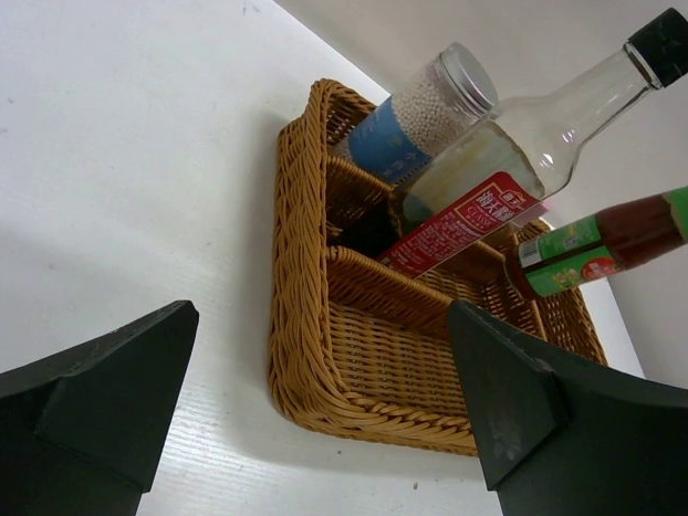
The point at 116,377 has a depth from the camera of 3.8 inches.
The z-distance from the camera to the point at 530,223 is 21.5 inches.
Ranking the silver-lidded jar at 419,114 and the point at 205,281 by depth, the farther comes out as the silver-lidded jar at 419,114.
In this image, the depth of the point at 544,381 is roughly 3.1 inches.
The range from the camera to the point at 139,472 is 4.3 inches.
